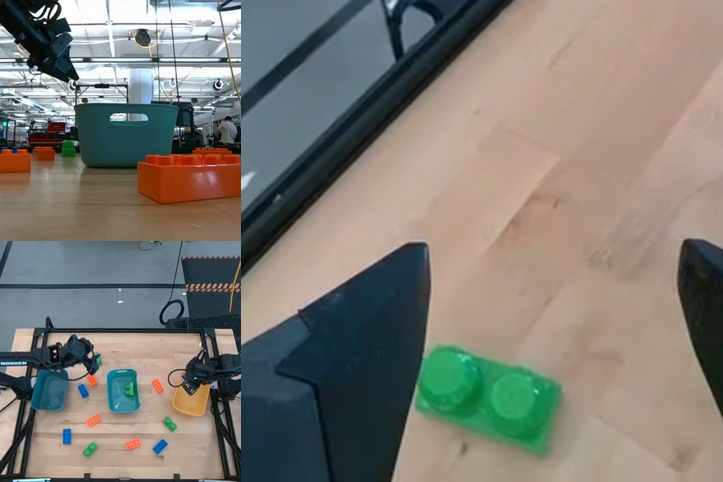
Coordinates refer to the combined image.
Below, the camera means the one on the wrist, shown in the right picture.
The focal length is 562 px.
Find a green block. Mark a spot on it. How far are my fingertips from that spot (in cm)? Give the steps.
Where the fingertips would meet: pixel (555, 274), depth: about 11.0 cm
Green block: pixel (485, 396), depth: about 24.7 cm
Ahead = object depth - fingertip depth = 24.7 - 11.0 = 13.7 cm
Right of the fingertips: about -1.8 cm
Down from the fingertips: about 7.8 cm
Distance = sqrt(ahead^2 + right^2 + down^2) = sqrt(13.7^2 + (-1.8)^2 + 7.8^2) = 15.9 cm
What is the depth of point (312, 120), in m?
1.54
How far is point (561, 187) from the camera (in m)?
0.33
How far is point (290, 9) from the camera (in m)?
1.82
